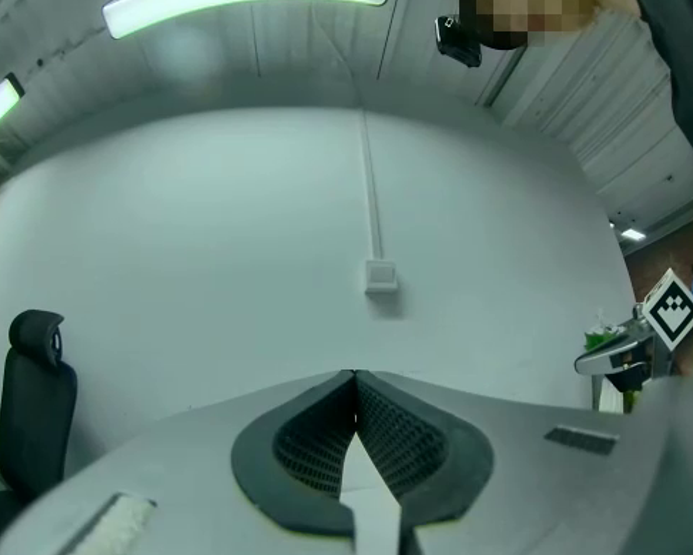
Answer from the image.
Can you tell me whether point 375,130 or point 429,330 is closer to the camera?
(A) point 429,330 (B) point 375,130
A
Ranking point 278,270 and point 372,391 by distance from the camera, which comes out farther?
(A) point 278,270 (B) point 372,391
A
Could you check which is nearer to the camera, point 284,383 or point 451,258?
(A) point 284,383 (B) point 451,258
A
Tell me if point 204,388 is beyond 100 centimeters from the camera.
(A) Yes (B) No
B
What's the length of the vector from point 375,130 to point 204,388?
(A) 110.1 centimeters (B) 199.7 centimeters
A
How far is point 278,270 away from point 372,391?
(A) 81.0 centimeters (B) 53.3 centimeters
B
